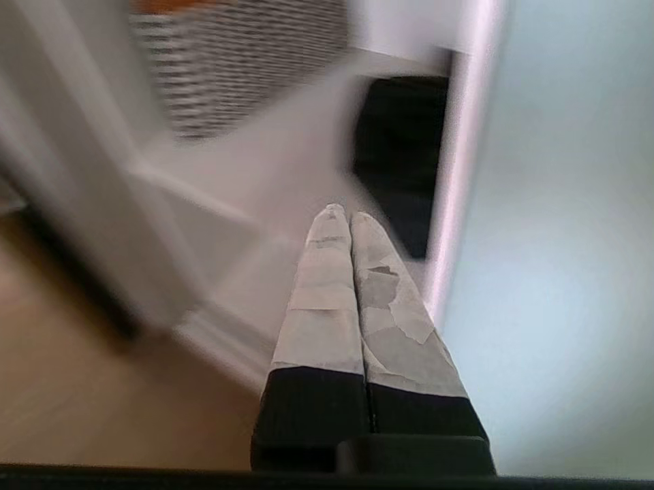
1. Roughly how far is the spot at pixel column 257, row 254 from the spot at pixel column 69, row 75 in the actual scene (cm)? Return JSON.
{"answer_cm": 63.5}
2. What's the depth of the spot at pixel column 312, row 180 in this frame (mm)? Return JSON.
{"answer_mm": 681}
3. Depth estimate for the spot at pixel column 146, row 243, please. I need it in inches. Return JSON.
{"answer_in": 34.6}
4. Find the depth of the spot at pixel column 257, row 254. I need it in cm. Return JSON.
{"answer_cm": 116.6}
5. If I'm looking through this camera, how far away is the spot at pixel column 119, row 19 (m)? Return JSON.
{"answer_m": 0.659}
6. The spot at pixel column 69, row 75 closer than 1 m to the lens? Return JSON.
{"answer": true}
